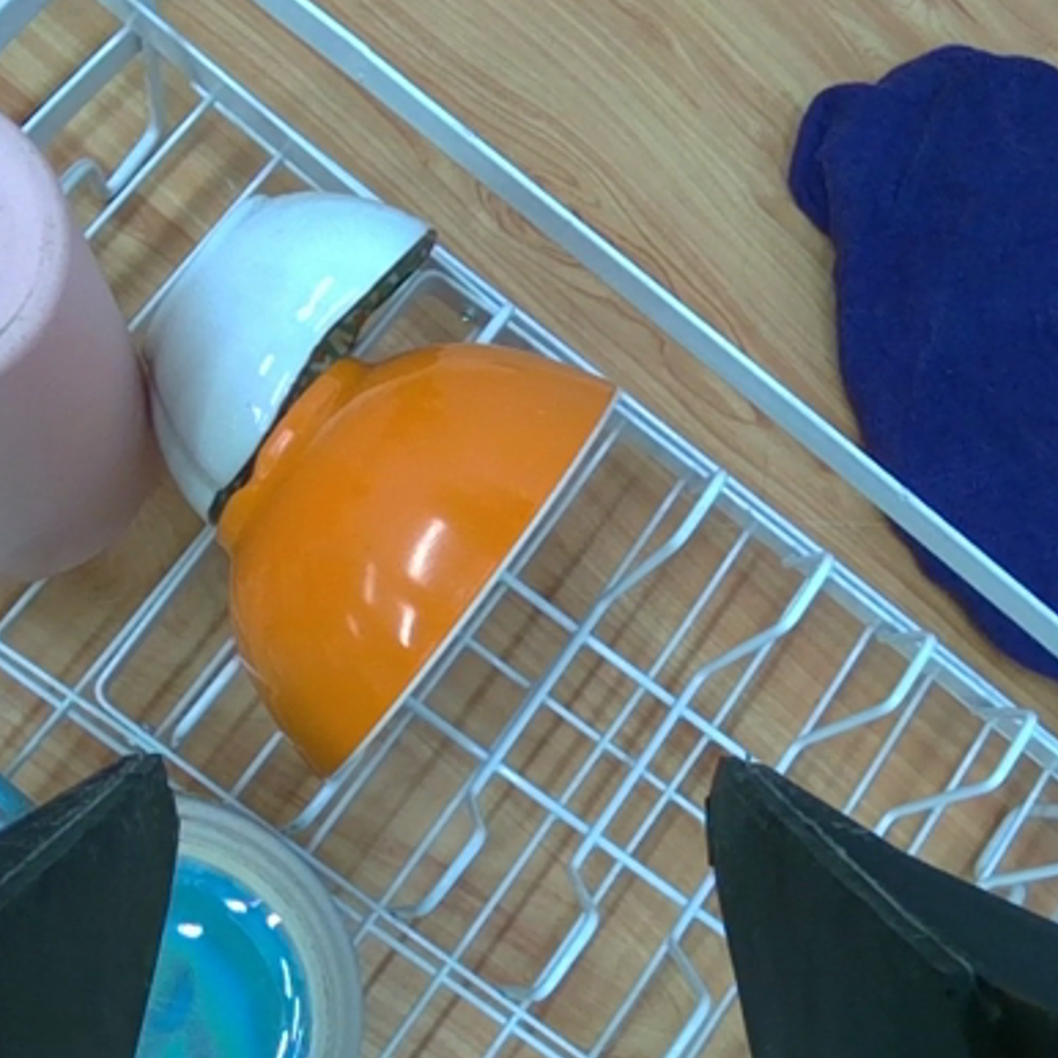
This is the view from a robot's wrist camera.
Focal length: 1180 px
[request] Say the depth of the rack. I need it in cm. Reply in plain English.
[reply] The depth is 38.7 centimeters.
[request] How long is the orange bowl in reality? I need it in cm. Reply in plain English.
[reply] Maybe 9.3 centimeters.
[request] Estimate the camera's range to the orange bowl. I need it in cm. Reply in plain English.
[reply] Looks like 24.6 centimeters.
